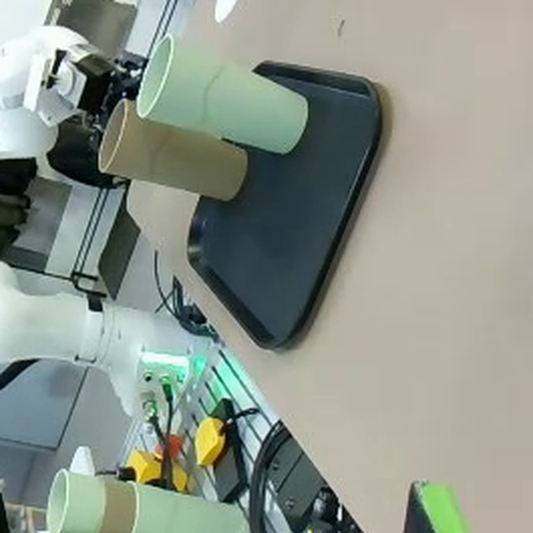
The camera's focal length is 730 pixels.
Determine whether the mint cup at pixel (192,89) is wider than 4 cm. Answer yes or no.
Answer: yes
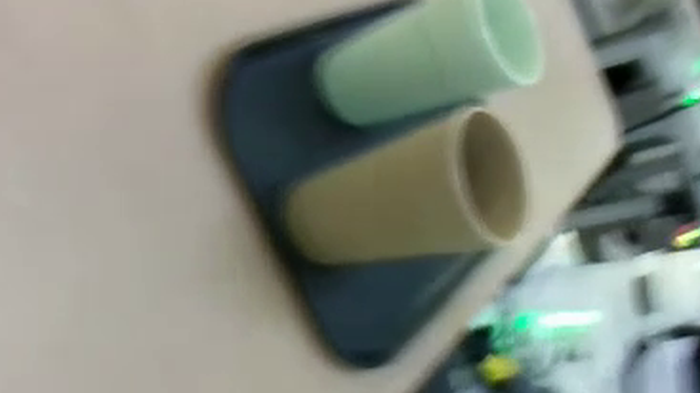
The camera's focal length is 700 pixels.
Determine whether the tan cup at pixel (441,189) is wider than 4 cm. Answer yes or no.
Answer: yes
